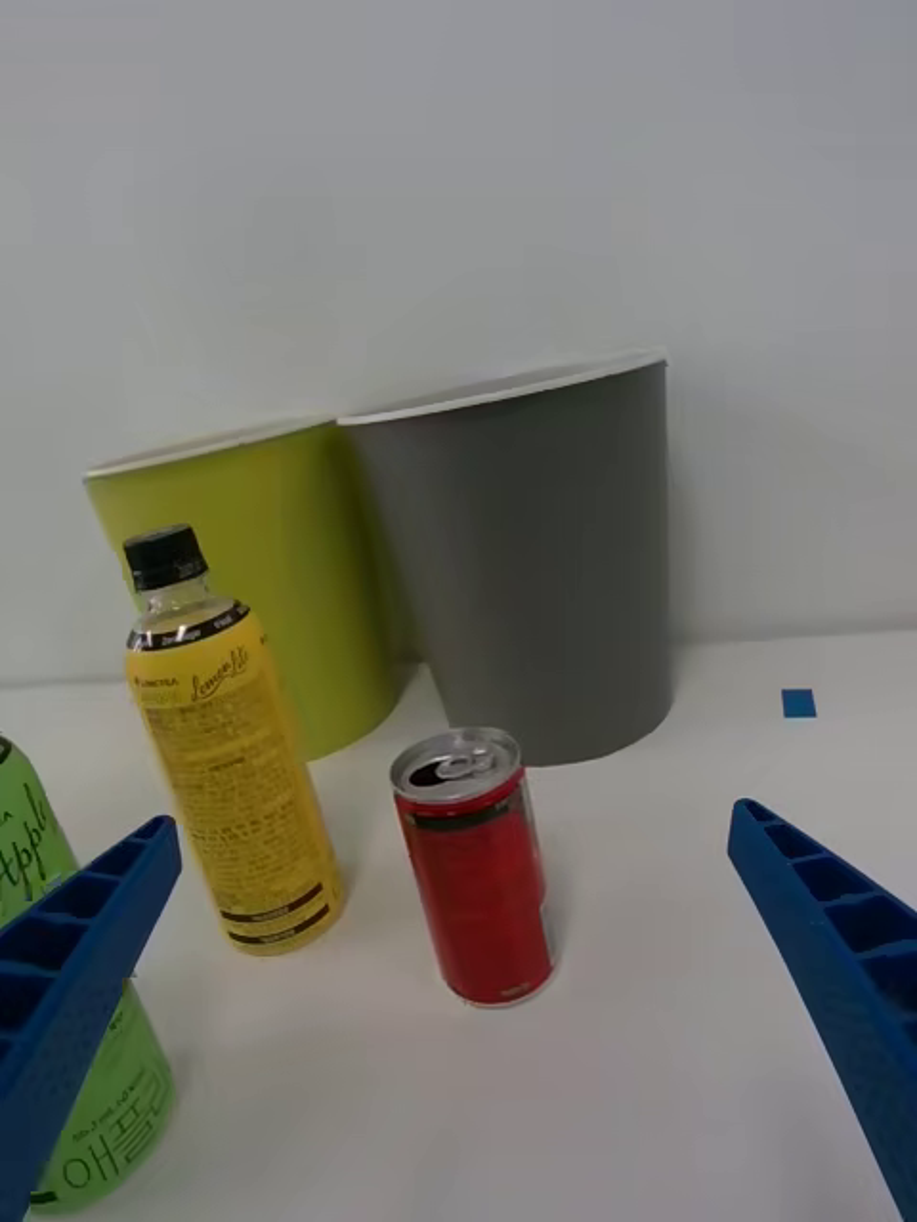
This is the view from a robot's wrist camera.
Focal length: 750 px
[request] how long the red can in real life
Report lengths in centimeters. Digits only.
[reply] 11
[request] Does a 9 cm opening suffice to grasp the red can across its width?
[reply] yes
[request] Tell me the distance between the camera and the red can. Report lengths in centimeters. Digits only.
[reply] 28
